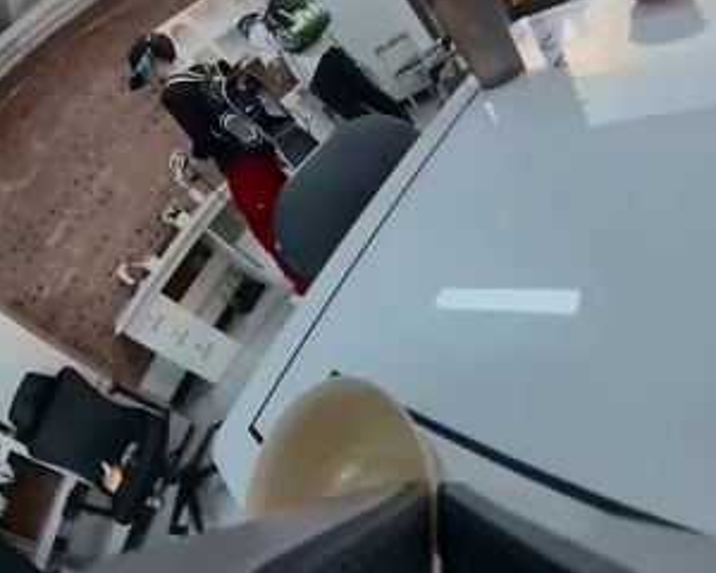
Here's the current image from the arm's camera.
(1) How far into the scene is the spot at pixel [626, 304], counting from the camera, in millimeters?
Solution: 145 millimeters
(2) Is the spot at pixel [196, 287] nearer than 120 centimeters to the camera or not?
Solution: nope
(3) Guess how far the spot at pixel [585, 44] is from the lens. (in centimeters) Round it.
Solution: 32 centimeters
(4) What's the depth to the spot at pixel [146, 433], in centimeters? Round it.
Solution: 160 centimeters
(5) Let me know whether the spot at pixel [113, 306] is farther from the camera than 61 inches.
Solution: yep
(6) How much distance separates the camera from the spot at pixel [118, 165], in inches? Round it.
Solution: 95 inches
